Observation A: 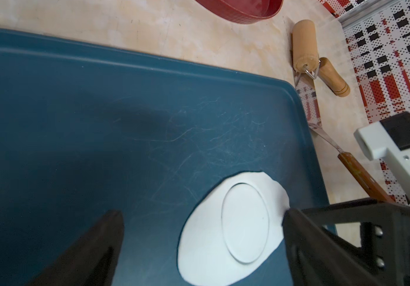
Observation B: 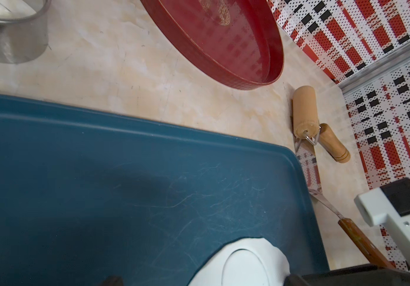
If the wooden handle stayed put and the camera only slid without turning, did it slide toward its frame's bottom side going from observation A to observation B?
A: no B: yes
A
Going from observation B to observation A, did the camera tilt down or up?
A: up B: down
B
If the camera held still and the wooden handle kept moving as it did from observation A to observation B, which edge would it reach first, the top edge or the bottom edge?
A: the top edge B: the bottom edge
B
